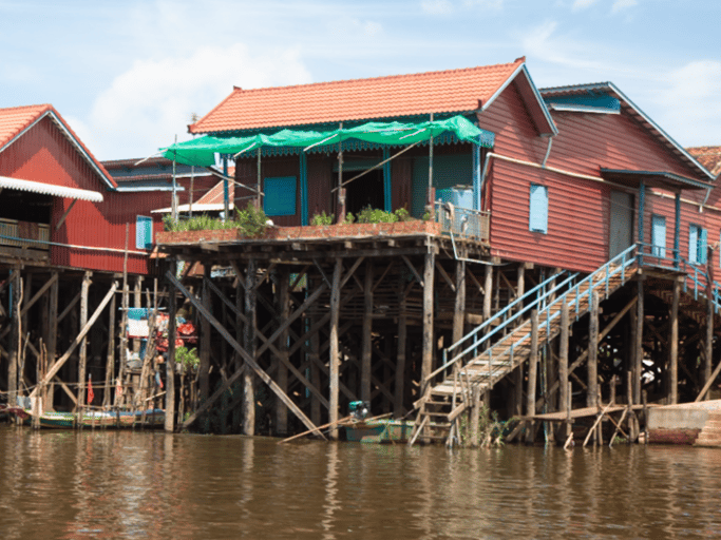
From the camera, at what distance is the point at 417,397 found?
118ft

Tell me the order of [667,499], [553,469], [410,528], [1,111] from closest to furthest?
[410,528], [667,499], [553,469], [1,111]

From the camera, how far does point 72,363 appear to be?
38966 millimetres

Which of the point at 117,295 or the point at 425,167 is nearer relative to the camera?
the point at 425,167

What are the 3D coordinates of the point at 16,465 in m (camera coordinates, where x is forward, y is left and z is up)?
(22.73, 6.27, -3.57)

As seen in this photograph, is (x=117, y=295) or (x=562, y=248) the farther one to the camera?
(x=117, y=295)

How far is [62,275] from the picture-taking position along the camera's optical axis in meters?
38.9

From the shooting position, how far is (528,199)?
3213cm

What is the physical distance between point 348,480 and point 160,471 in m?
3.58

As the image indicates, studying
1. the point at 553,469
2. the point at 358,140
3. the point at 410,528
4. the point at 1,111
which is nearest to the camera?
the point at 410,528

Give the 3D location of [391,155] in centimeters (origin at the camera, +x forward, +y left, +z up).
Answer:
(3149, -78, 290)

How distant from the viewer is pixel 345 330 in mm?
32539

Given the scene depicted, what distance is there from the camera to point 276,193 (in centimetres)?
3328

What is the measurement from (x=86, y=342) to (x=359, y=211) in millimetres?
9863

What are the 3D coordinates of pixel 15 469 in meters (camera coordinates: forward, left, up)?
(22.00, 6.09, -3.53)

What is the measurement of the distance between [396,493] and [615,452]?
9.40m

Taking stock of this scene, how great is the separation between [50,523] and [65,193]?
22079mm

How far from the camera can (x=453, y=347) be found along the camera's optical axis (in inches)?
1103

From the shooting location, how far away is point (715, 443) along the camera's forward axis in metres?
29.5

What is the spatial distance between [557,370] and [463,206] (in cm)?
532

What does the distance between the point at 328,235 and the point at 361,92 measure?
17.4 ft

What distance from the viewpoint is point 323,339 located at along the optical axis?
36736 millimetres

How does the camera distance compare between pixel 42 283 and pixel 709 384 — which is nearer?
pixel 709 384
